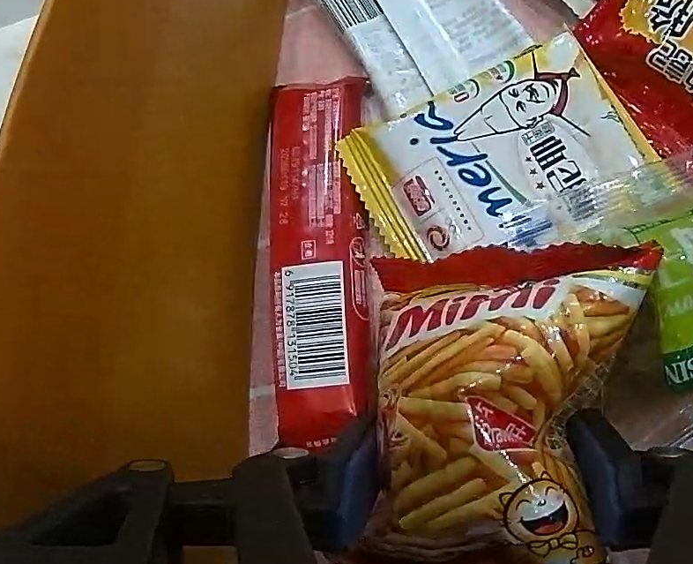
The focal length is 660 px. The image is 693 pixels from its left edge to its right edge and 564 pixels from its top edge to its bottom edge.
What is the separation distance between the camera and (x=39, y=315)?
0.103 metres

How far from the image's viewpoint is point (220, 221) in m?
0.179

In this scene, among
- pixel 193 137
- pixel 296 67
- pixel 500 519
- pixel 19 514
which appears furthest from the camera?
pixel 296 67

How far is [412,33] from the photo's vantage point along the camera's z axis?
0.206m

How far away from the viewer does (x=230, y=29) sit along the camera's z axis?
18.6 cm

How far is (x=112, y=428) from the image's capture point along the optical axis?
0.393ft

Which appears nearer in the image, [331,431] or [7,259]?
[7,259]

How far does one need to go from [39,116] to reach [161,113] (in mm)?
45

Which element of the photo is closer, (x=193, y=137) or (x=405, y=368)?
(x=405, y=368)

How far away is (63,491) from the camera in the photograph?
4.03 inches

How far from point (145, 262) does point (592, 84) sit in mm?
132

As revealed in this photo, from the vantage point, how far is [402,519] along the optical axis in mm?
125

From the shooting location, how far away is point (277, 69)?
23.1 cm

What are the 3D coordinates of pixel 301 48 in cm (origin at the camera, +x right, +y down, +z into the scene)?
(-1.9, -8.4, 23.1)

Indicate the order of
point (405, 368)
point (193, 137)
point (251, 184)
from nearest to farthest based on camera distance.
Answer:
point (405, 368)
point (193, 137)
point (251, 184)

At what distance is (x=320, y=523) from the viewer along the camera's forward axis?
104 millimetres

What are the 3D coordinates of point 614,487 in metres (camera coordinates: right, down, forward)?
(0.043, 0.035, 0.099)

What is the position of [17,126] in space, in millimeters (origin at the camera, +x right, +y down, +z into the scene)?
(-56, -25, 99)

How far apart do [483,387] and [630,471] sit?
1.27 inches

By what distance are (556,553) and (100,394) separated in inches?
3.54

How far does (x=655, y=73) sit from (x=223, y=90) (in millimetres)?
130

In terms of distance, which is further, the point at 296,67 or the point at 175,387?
the point at 296,67

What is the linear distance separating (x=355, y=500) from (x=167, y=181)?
0.275 feet
